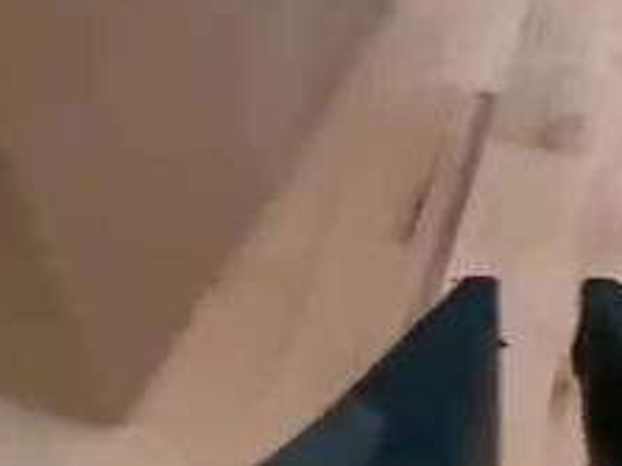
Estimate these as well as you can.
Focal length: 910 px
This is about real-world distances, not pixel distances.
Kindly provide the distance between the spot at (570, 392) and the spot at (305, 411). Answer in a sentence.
That's roughly 87 millimeters.

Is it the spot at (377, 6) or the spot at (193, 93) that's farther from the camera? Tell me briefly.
The spot at (377, 6).

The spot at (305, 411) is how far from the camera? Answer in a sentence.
The camera is 295 millimeters from the spot at (305, 411).

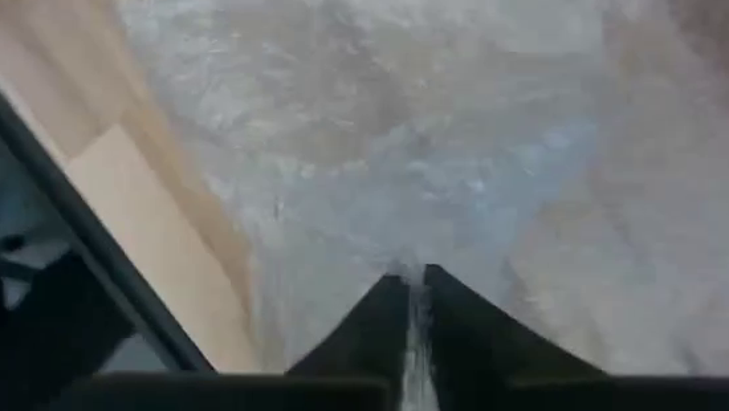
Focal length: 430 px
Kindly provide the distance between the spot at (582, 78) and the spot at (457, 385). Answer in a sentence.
That's roughly 133 millimeters.

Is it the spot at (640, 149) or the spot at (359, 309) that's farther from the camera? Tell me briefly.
The spot at (640, 149).

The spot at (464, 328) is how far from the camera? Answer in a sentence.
The camera is 72 millimeters from the spot at (464, 328).

